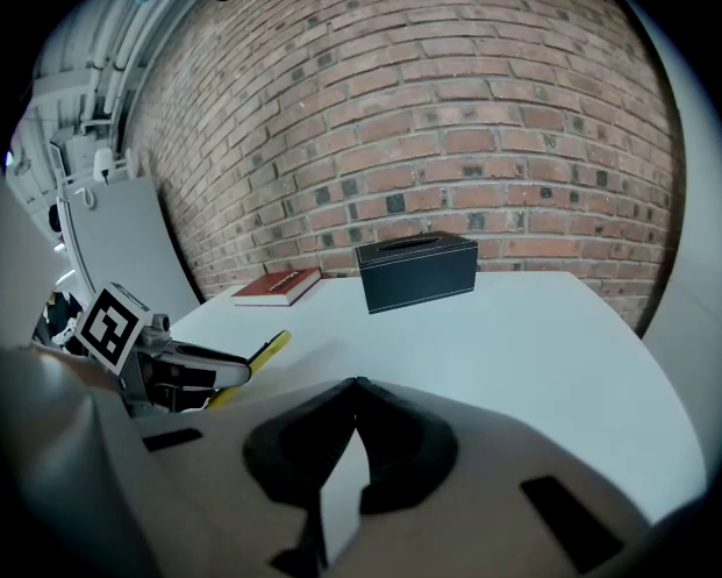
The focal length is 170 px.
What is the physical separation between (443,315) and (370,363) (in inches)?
5.40

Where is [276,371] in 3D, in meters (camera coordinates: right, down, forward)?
(-0.125, 0.122, 0.229)

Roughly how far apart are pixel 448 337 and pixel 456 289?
0.11 m

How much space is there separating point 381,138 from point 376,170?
70 millimetres

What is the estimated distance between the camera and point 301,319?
0.34 meters

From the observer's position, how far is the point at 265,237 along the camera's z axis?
52.4 cm

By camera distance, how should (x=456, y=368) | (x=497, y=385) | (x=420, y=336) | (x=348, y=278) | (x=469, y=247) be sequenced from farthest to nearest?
(x=348, y=278) → (x=469, y=247) → (x=420, y=336) → (x=456, y=368) → (x=497, y=385)

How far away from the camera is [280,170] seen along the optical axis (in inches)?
15.74

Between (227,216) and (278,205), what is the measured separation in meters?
0.27

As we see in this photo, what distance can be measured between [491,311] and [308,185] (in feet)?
1.58

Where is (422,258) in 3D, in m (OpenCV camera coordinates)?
(0.095, -0.047, 0.261)

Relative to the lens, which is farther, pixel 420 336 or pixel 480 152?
pixel 480 152

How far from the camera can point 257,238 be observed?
1.757ft

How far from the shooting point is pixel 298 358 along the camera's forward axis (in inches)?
9.68

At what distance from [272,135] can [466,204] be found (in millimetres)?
519

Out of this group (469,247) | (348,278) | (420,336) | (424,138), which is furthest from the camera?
(348,278)

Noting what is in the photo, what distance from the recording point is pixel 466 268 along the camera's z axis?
10.69 inches

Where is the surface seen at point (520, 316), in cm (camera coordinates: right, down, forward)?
(23.9, 4.2, 20.8)

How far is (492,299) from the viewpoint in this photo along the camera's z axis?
0.858 feet

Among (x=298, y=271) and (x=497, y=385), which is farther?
(x=298, y=271)

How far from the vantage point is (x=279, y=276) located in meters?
0.52

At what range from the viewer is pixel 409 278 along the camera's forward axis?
0.28m

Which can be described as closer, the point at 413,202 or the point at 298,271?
the point at 413,202
